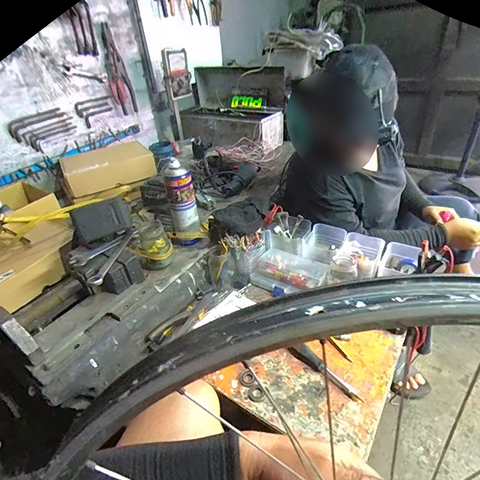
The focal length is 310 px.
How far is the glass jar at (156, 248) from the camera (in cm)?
73.9
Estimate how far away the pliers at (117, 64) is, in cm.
114.7
